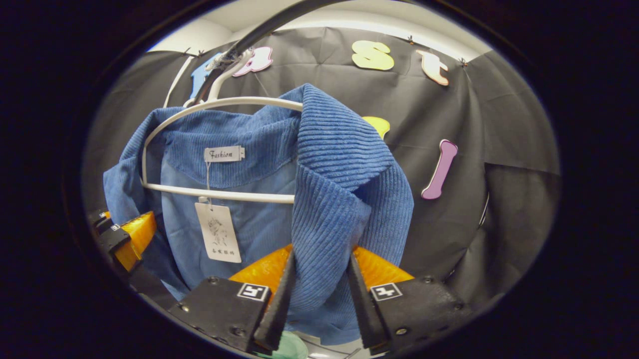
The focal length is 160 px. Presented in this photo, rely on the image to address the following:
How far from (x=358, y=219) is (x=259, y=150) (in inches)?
4.20

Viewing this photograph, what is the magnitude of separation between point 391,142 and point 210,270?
63.5 centimetres

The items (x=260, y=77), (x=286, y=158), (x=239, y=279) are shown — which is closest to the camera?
(x=239, y=279)

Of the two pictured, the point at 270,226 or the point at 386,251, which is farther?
the point at 270,226

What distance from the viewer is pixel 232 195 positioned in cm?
13.7

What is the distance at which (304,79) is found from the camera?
515mm

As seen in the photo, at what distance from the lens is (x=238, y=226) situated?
156 millimetres

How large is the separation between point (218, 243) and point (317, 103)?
199 mm

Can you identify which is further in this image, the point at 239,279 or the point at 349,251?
the point at 349,251

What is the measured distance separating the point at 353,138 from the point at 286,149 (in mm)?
60

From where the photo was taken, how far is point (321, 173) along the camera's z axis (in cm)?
9.2

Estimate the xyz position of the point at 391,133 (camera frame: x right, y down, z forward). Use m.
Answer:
(0.258, -0.205, 0.517)

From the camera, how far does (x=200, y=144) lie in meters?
0.13

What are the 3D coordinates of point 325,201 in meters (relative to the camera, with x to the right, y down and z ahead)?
(0.003, 0.012, 0.094)

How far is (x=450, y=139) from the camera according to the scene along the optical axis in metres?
0.49

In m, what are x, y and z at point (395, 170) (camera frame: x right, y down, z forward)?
(0.056, -0.011, 0.110)

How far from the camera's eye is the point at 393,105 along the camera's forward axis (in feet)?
1.66

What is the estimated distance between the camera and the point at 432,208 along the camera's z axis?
1.859 feet

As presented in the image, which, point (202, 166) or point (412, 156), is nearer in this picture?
point (202, 166)

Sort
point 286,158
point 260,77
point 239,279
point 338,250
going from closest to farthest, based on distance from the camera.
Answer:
point 239,279, point 338,250, point 286,158, point 260,77

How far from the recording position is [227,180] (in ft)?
0.46

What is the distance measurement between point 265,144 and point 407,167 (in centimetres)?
54.4

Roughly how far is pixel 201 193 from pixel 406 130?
635 millimetres
